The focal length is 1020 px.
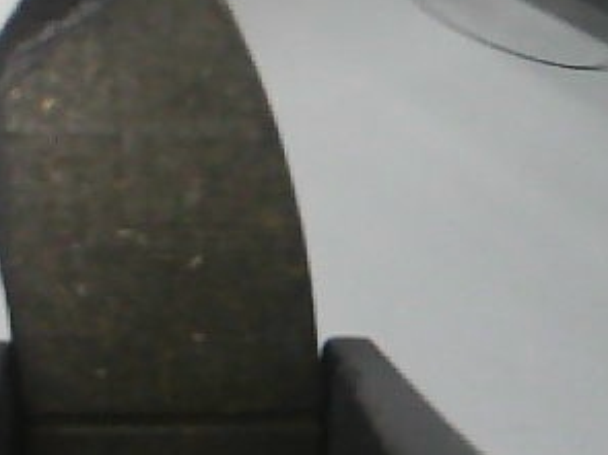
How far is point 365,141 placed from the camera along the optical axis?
6.569 ft

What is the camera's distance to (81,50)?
11.1cm

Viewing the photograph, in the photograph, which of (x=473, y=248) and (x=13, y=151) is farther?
(x=473, y=248)

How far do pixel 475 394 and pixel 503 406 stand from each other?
41 millimetres

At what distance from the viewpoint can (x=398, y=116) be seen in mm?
2083

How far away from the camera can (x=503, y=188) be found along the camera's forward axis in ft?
6.262

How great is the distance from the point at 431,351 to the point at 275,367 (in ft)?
4.788

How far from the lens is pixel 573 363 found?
156.6 centimetres

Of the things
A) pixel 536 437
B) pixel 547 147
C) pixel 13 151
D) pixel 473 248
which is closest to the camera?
pixel 13 151

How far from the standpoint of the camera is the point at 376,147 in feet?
6.510

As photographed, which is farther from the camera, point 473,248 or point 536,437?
point 473,248

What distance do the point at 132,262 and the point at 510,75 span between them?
2.212 metres

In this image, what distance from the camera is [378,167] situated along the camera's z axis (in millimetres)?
1932

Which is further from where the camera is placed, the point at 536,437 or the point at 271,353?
the point at 536,437

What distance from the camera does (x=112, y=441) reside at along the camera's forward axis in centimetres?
11.4

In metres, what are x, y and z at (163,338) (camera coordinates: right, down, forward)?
(-0.015, 0.012, 0.113)

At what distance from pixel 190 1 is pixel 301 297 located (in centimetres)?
3.6

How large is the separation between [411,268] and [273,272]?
5.243 ft

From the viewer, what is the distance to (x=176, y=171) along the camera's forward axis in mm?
113

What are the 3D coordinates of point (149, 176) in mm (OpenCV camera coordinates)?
(-17, -6, 112)

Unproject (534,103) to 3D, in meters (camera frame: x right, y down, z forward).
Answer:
(0.469, -0.257, 2.159)

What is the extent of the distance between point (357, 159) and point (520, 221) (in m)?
0.314

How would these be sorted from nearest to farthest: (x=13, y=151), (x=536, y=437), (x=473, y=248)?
(x=13, y=151), (x=536, y=437), (x=473, y=248)
